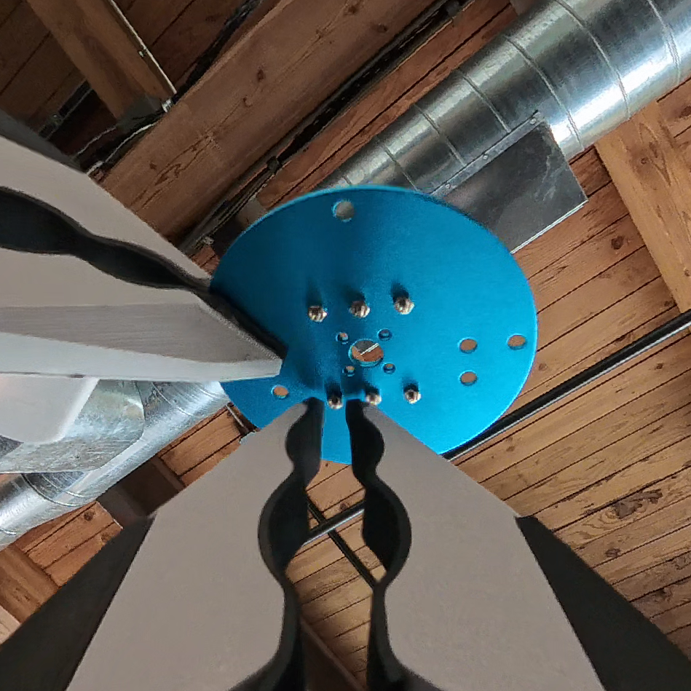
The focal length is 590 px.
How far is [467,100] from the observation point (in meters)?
1.54

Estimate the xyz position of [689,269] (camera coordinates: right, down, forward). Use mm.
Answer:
(1074, -210, 1909)

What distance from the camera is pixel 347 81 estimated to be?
1.77 m

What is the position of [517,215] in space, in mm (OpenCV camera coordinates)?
(430, -298, 1552)

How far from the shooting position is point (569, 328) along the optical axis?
2.30 metres

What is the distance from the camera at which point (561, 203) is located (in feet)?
5.02

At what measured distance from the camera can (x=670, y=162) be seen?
185.3 cm

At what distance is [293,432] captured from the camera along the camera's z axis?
0.12 m

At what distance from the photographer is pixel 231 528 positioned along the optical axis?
0.09 metres

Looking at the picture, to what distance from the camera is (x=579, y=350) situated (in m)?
2.31

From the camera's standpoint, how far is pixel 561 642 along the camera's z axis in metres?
0.07
